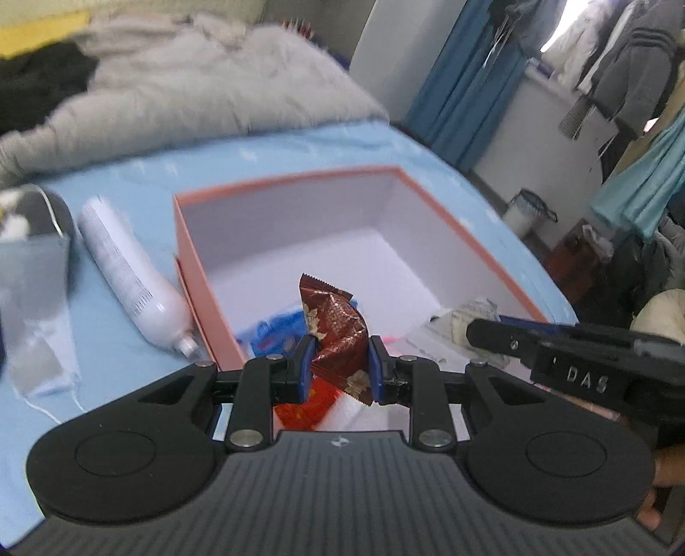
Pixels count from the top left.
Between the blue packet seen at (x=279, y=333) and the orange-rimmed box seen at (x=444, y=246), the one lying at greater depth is the orange-rimmed box.
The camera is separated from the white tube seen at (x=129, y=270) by 10.6 in.
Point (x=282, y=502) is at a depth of 1.7 in.
